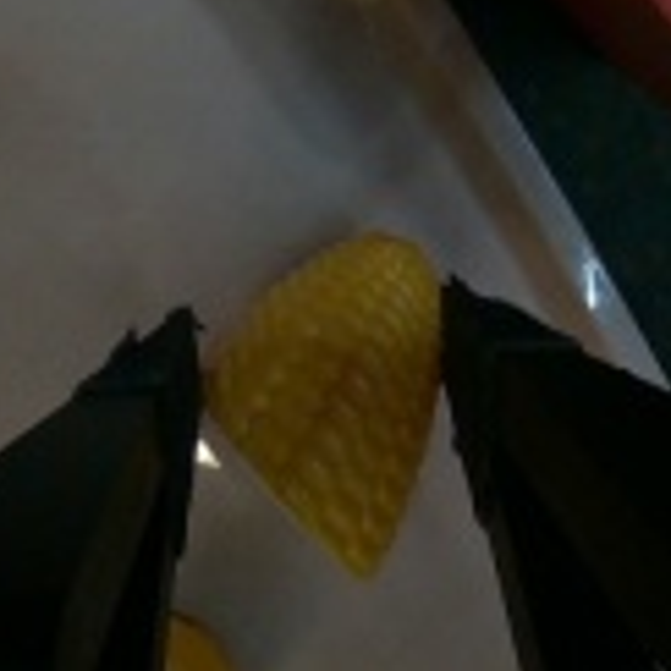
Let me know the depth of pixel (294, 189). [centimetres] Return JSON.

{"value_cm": 16.9}

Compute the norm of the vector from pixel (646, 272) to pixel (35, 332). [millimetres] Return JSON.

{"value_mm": 125}

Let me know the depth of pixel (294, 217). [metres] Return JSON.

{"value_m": 0.170}

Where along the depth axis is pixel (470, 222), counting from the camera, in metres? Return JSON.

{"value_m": 0.172}

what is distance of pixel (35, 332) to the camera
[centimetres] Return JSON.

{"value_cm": 17.5}

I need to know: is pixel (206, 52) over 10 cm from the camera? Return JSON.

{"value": true}

